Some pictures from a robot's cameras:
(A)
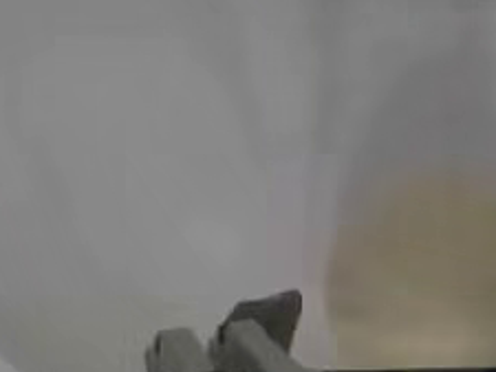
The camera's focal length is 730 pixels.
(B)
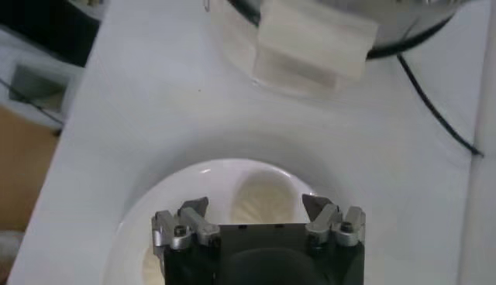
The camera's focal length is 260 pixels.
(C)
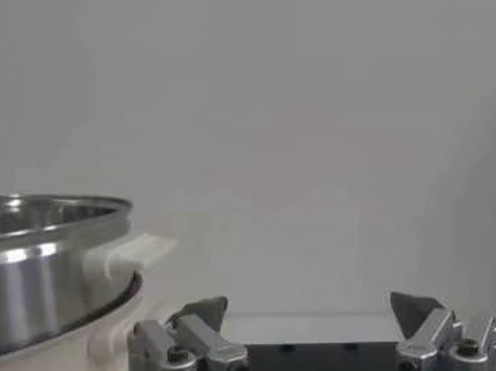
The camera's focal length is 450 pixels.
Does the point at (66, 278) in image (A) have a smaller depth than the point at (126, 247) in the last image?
Yes.

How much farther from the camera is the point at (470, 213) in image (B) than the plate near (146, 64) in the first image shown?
121 mm.

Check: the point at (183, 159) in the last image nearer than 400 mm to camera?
No.

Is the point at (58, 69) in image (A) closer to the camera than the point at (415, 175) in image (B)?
Yes.

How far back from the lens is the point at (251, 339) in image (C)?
618 mm.

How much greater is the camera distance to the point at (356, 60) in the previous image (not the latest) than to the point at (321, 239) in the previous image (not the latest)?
31 mm.

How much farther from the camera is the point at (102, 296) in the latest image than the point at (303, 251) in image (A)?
75 mm.

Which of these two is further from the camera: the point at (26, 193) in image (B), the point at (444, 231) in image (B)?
The point at (26, 193) in image (B).

